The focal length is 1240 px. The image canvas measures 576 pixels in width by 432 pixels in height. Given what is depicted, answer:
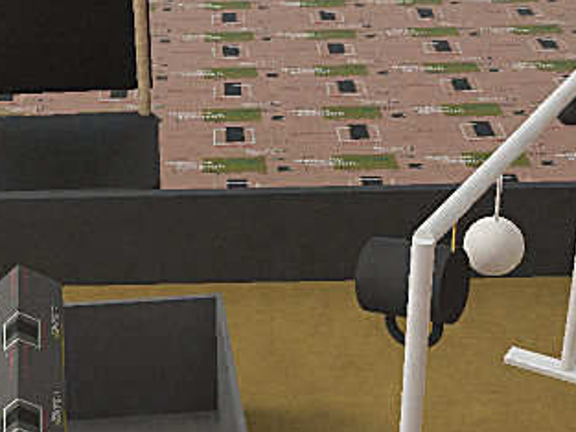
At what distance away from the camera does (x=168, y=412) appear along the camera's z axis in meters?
1.541

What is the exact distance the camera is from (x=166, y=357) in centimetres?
150.3

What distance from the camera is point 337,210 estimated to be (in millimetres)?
1795

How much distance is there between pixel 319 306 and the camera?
5.853 feet

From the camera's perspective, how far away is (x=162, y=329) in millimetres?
1485

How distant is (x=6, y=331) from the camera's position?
4.025ft

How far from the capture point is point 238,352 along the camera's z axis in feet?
5.495

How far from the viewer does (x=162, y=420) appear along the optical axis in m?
1.530
